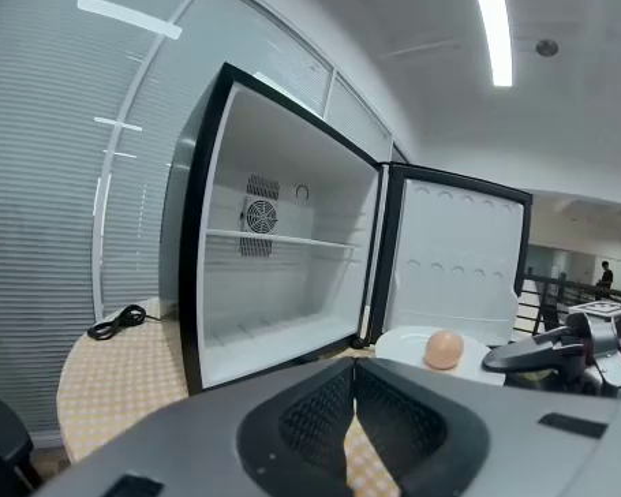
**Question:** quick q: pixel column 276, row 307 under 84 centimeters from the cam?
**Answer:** Yes.

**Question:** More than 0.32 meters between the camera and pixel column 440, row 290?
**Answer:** Yes.

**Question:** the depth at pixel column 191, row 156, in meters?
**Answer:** 0.228 meters.

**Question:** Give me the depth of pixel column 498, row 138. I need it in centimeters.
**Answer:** 193.5 centimeters.

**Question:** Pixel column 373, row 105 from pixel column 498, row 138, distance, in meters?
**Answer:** 1.910 meters.

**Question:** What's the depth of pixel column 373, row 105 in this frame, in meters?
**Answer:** 1.778 meters.

